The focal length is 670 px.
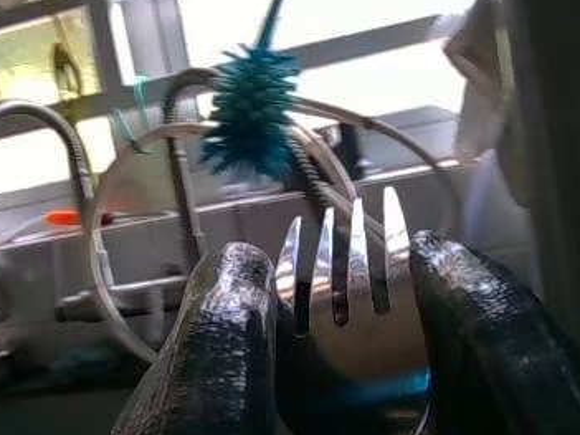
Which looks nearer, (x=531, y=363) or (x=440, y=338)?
(x=531, y=363)

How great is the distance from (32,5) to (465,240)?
472 millimetres

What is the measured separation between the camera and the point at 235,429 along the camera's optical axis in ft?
0.200

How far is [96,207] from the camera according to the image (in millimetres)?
590

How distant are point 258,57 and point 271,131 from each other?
5.3 centimetres

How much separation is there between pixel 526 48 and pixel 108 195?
393 mm

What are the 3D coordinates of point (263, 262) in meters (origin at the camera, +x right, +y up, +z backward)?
(-0.004, -0.007, -0.097)

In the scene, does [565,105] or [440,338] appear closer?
[440,338]

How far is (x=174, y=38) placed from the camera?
66.3 cm

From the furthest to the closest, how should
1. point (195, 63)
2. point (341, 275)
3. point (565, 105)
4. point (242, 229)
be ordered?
point (195, 63) > point (242, 229) > point (565, 105) > point (341, 275)

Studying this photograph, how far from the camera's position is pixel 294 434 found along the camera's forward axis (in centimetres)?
9.7

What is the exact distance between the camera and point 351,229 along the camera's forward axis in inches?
4.65

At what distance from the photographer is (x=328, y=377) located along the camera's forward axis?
96 millimetres

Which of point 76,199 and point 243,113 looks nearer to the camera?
point 243,113

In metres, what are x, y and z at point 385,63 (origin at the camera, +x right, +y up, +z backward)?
(0.088, 0.142, -0.613)

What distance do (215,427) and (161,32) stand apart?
645 millimetres

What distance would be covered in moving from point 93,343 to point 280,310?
56.2cm

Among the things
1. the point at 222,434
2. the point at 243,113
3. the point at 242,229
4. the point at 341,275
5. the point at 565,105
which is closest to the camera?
the point at 222,434

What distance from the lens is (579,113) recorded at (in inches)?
12.41

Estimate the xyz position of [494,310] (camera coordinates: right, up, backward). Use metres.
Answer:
(0.023, -0.010, -0.075)

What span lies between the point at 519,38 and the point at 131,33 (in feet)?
1.421

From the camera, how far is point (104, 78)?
2.106 ft

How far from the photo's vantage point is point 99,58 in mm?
641
